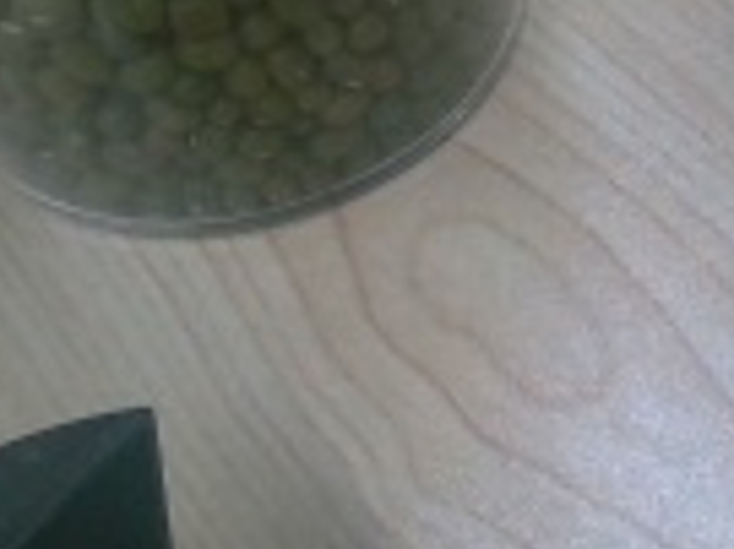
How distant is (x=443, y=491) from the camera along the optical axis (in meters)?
0.084

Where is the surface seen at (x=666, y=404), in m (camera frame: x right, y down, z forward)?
(0.022, 0.009, 0.084)

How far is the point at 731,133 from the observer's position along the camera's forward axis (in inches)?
3.76

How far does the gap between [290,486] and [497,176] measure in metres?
0.030

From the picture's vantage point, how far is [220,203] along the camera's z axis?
0.097 meters

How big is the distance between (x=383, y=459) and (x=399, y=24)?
32mm

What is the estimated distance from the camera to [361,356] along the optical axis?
0.091 metres

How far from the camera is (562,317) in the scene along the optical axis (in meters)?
0.090

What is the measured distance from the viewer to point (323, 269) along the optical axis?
0.096 m

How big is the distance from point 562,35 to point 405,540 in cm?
4.7

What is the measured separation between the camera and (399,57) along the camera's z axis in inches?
3.62

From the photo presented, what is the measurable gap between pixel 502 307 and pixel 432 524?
0.059ft

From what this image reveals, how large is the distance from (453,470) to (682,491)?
0.054ft

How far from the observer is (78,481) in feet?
0.219

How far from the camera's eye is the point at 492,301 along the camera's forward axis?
0.092m

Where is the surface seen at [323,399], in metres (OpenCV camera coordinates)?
(-0.003, 0.009, 0.090)

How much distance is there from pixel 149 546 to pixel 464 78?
4.6cm

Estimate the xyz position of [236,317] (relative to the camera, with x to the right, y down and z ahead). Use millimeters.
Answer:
(-10, 3, 96)
